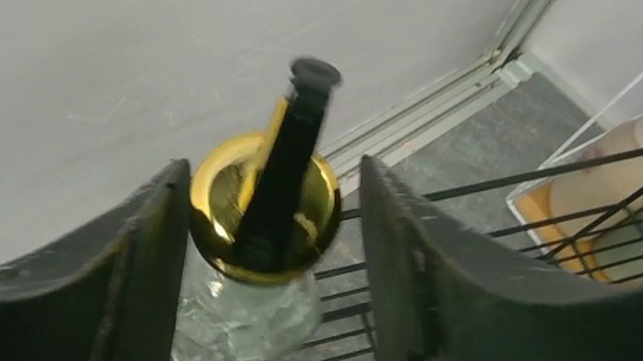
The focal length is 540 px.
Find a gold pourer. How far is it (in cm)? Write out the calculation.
Location: (266, 197)
Edge pixels: (197, 171), (332, 171)
Size in pixels = 332 - 197 = 135 px
Actual size: about 3.6 cm
Distance = focal length * actual size / size in pixels = 540 * 3.6 / 135 = 14.4 cm
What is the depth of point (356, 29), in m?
0.49
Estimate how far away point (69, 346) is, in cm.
6.2
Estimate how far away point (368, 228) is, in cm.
12.7
